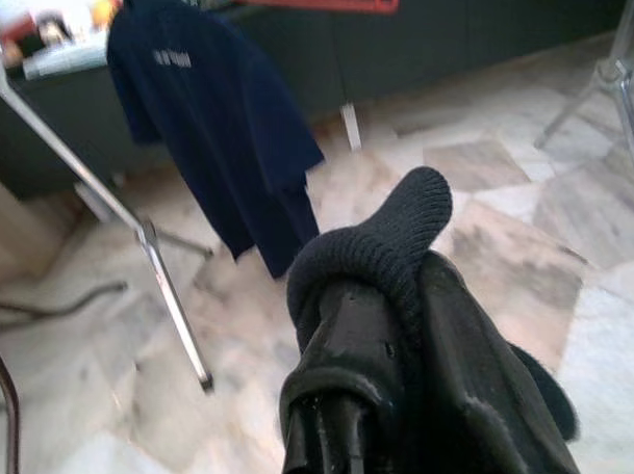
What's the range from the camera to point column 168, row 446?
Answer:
Roughly 86.2 cm.
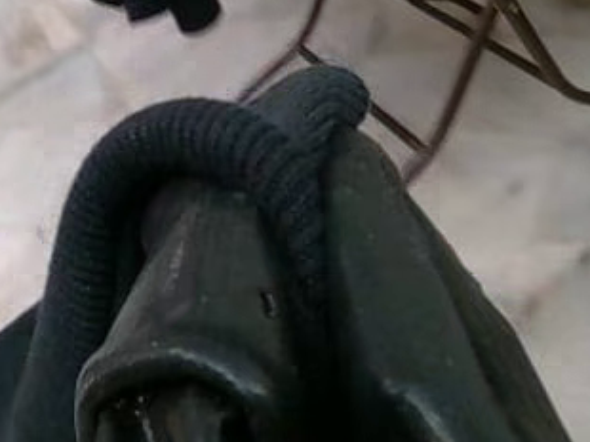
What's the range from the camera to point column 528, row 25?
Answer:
Roughly 98.6 cm.
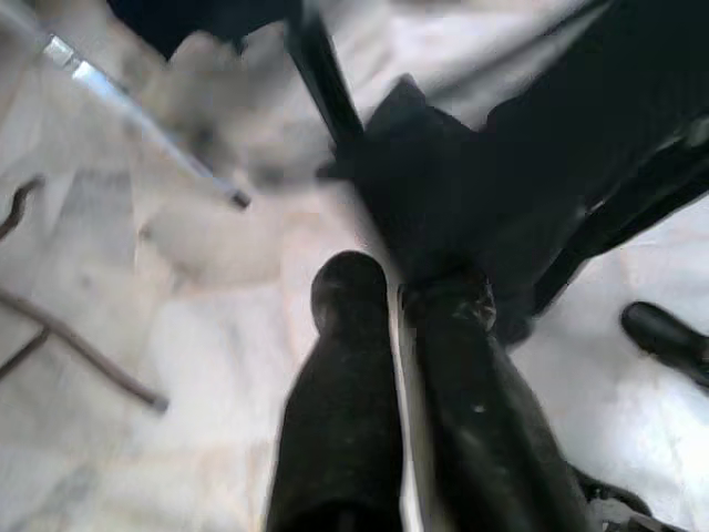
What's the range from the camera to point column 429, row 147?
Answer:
Roughly 14.7 cm.
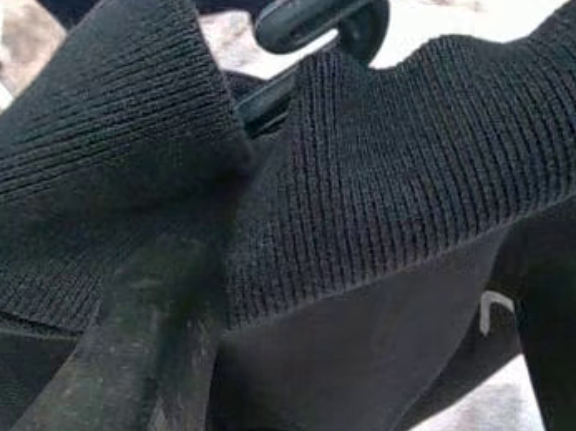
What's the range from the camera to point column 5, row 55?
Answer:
Roughly 112.5 cm.
